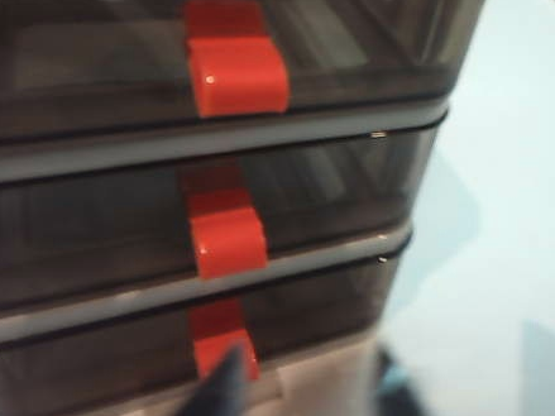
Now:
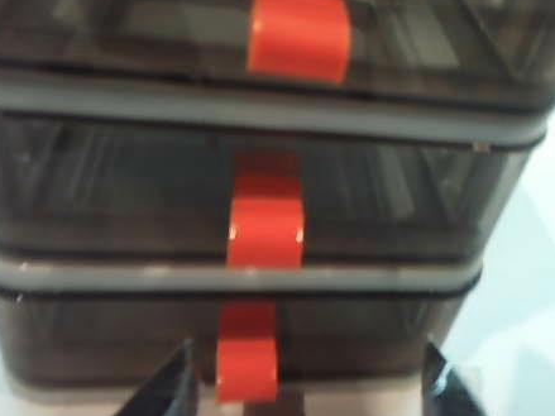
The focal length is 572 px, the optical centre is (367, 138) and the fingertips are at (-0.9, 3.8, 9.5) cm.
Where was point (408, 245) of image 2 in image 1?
[348, 222]
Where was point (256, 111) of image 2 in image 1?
[201, 142]
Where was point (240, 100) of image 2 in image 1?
[186, 135]
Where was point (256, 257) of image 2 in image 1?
[226, 265]
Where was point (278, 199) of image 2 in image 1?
[233, 210]
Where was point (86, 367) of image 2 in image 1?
[69, 396]
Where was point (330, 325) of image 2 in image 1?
[291, 304]
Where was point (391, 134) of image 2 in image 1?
[322, 136]
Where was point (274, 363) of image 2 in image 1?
[251, 348]
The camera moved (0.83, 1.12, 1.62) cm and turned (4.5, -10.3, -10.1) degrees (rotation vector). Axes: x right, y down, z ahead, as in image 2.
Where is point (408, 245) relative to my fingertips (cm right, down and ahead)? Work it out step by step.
Match in image 1: (348, 222)
Lens distortion: small
Corrected for the turn = (348, 222) rotated by (-4.5, 10.3, 10.1) degrees = (433, 274)
Disparity in y = 274 - 245 = 29 px
Pixels from centre = 274 - 138 = 136 px
Depth = (focal length · move down - pixels from centre · move ahead) / disparity = (572 · 1.12 - 136 · 1.62) / 29 = (640.64 - 220.32) / 29 = 420.32 / 29 = 14.5 cm
Right of the camera = (x - centre x) · depth / focal length = (408 - 367) · 14.5 / 572 = 1.0 cm
Down from the camera = (y - centre y) · depth / focal length = (245 - 138) · 14.5 / 572 = 2.7 cm
Offset = (right, down, depth) - fingertips = (1.0, 2.7, 14.5) - (-0.9, 3.8, 9.5) = (1.9, -1.1, 5.0) cm
Between the fingers? no
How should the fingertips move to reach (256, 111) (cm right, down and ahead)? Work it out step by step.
Match in image 1: (201, 142)
Lens distortion: small
Corrected for the turn = (201, 142) rotated by (-4.5, 10.3, 10.1) degrees = (305, 167)
Disparity in y = 167 - 111 = 56 px
Pixels from centre = 167 - 138 = 29 px
Depth = (focal length · move down - pixels from centre · move ahead) / disparity = (572 · 1.12 - 29 · 1.62) / 56 = (640.64 - 46.98) / 56 = 593.66 / 56 = 10.6 cm
Right of the camera = (x - centre x) · depth / focal length = (256 - 367) · 10.6 / 572 = -2.1 cm
Down from the camera = (y - centre y) · depth / focal length = (111 - 138) · 10.6 / 572 = -0.5 cm
Offset = (right, down, depth) - fingertips = (-2.1, -0.5, 10.6) - (-0.9, 3.8, 9.5) = (-1.2, -4.3, 1.1) cm
Between the fingers? no
